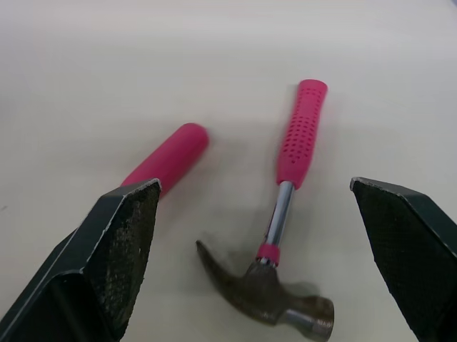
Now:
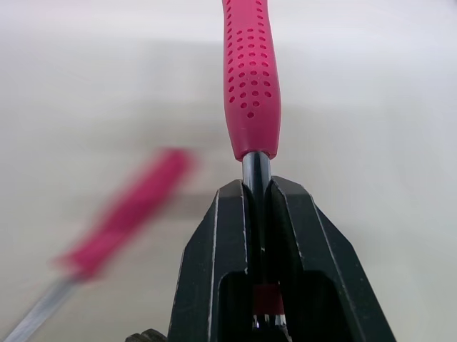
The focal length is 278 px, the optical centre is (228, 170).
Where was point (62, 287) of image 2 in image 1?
hidden
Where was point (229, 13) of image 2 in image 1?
moved
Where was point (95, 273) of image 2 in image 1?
hidden
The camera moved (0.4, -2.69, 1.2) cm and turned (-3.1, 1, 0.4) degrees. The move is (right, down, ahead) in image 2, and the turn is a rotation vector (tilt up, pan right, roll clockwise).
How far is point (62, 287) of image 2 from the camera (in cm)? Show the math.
In image 1: hidden, so can't triangulate
Estimated depth ≈ 12.7 cm
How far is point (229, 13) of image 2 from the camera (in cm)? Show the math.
In image 1: it moved, so can't triangulate
Estimated depth ≈ 12.5 cm
